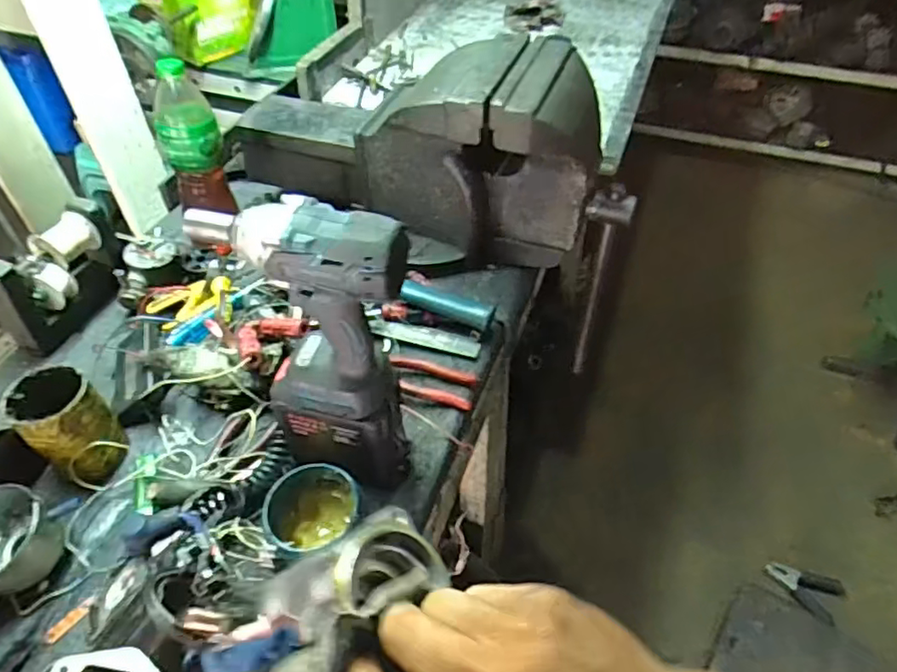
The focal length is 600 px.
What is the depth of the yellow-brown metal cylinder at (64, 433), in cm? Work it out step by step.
Endpoints: (19, 378), (114, 473)
Actual size ≈ 13.9 cm
Size in pixels = √((114 - 19)² + (473 - 378)²) = 134 px
Depth = focal length × actual size / size in pixels = 600 × 13.9 / 134 = 62.2 cm
